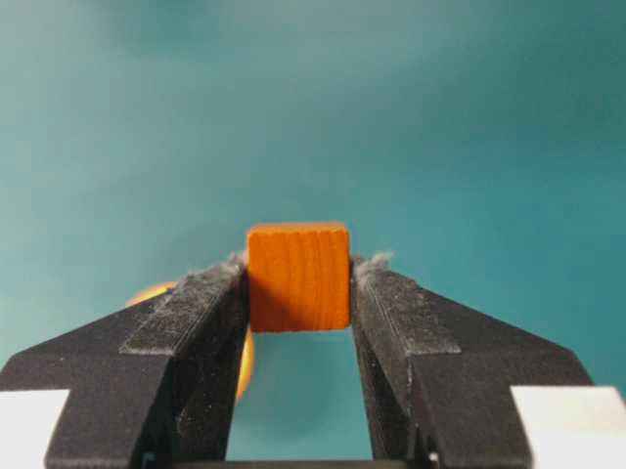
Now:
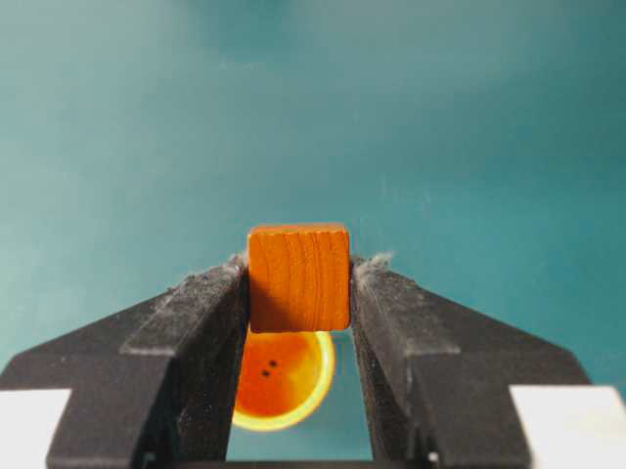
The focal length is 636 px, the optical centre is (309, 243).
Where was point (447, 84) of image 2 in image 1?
[365, 78]
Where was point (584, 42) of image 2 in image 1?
[498, 28]
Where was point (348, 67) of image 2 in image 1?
[266, 67]
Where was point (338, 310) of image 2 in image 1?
moved
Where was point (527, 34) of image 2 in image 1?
[442, 24]
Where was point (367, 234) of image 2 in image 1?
hidden
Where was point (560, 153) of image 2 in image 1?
[480, 139]
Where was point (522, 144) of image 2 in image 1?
[442, 132]
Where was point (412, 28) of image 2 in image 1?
[327, 25]
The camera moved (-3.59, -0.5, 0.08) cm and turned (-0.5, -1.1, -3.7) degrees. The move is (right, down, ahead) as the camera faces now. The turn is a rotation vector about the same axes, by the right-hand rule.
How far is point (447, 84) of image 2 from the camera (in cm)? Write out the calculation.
Same point in image 1: (365, 78)
Lens distortion: small
Corrected for the turn = (365, 78) rotated by (0.5, 1.1, 3.7) degrees = (388, 76)
Parallax in x = 388 − 447 = -59 px
Pixels from centre = 388 − 309 = 79 px
Depth = (focal length × move right − pixels from centre × move ahead) / parallax = (636 × (-3.59) − 79 × 0.08) / (-59) = (-2283.24 − 6.32) / (-59) = -2289.56 / (-59) = 38.8 cm
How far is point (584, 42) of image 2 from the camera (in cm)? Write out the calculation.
Same point in image 1: (498, 28)
Lens distortion: small
Corrected for the turn = (498, 28) rotated by (0.5, 1.1, 3.7) degrees = (526, 34)
Parallax in x = 526 − 584 = -58 px
Pixels from centre = 526 − 309 = 217 px
Depth = (focal length × move right − pixels from centre × move ahead) / parallax = (636 × (-3.59) − 217 × 0.08) / (-58) = (-2283.24 − 17.36) / (-58) = -2300.6 / (-58) = 39.7 cm
